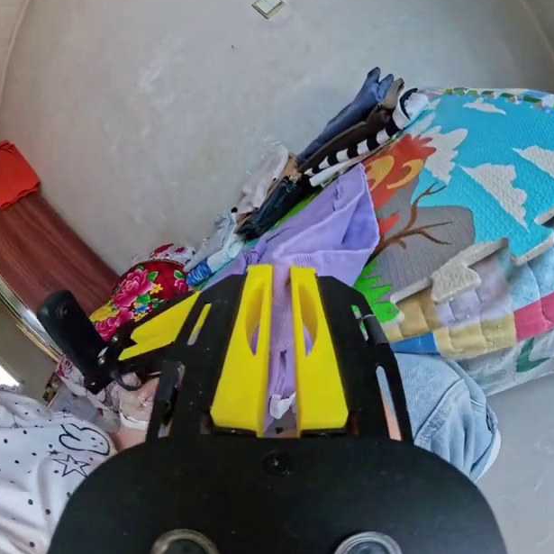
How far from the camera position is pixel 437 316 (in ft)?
0.839

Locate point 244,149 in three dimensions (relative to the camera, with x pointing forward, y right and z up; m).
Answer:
(1.263, -0.173, 0.688)

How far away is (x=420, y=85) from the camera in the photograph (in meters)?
0.893

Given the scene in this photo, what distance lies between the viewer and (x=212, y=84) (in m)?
1.056

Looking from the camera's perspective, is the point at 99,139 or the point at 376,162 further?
the point at 99,139

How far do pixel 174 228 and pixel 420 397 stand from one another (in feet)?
5.717

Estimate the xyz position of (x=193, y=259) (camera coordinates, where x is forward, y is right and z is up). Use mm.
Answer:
(1373, -468, 94)

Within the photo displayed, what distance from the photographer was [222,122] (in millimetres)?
1187

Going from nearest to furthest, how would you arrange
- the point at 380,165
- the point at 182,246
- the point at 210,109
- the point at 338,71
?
the point at 380,165 < the point at 338,71 < the point at 210,109 < the point at 182,246

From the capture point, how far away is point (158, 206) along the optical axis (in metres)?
1.578

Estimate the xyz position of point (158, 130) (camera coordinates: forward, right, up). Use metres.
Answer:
(1.251, -0.699, 0.860)

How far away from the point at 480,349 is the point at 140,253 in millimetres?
2134

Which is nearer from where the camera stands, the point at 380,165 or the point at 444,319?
the point at 444,319

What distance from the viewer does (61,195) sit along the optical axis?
1.658 metres

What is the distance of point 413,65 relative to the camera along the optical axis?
0.840 meters

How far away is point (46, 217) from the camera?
1.635 metres

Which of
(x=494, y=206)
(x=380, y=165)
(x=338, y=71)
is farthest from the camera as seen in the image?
(x=338, y=71)

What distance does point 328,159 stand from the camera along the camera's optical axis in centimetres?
80.3

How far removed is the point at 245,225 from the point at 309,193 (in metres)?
0.307

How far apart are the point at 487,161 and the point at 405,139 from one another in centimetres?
36.0

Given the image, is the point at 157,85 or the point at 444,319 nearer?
the point at 444,319

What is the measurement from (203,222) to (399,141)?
1.293 metres

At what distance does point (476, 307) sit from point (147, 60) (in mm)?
1720
